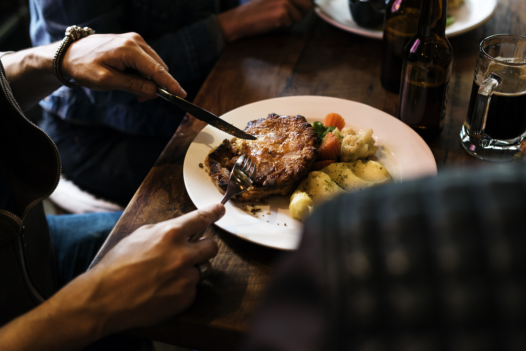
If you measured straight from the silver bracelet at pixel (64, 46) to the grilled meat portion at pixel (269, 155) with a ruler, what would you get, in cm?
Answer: It's about 27.6 cm.
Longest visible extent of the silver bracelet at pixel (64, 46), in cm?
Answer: Probably 6.9 cm.
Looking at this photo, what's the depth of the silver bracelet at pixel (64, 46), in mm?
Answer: Roughly 602 mm from the viewpoint.
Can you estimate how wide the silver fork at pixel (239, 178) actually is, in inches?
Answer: About 1.0 in across.
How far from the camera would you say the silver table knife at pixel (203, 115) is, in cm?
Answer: Approximately 57.6 cm.
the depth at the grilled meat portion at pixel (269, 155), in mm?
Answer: Roughly 552 mm.
